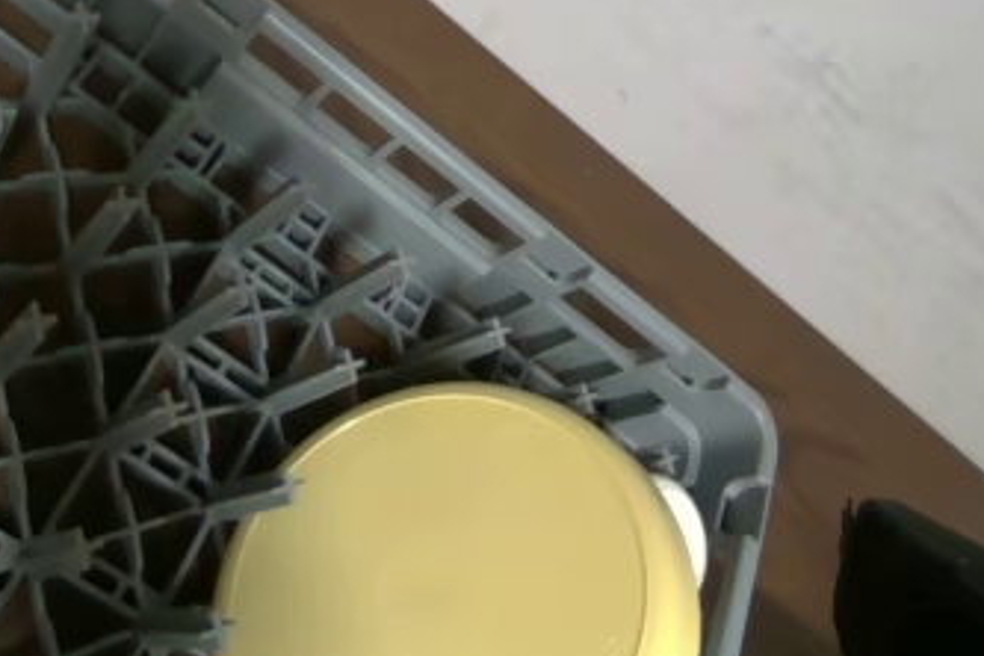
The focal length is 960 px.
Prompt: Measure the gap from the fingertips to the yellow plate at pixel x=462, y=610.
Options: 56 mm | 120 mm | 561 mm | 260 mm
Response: 260 mm

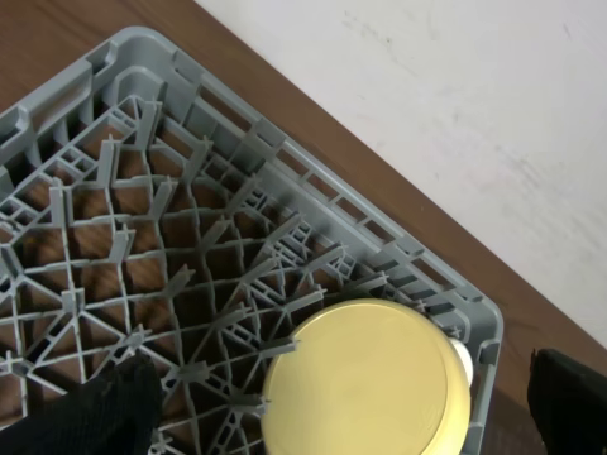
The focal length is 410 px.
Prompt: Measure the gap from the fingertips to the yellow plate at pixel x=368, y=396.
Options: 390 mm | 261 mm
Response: 261 mm

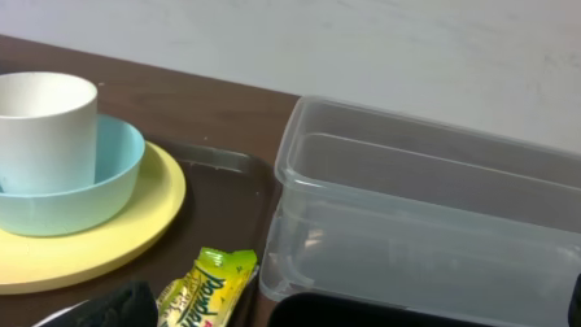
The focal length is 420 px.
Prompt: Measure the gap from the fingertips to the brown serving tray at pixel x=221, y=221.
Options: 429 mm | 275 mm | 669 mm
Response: 275 mm

